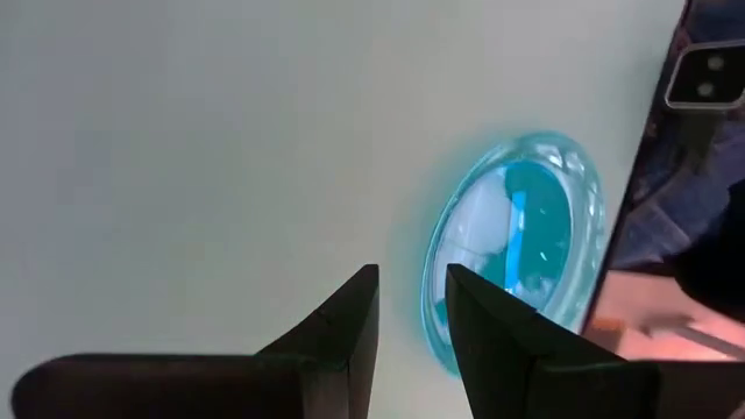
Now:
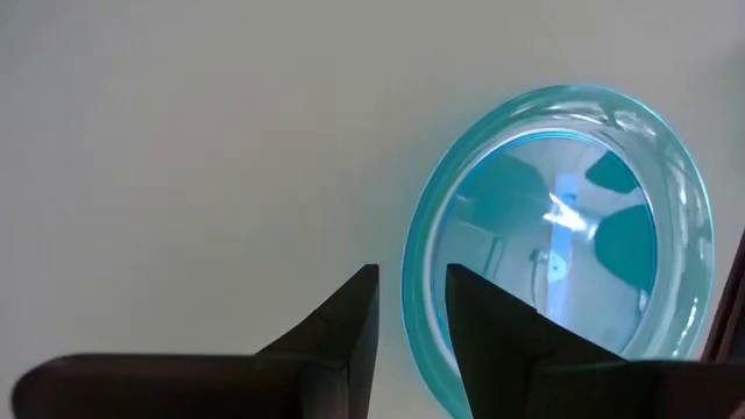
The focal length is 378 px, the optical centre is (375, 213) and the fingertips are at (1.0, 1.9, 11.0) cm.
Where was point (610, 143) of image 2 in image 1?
[558, 175]
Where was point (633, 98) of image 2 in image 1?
[580, 143]
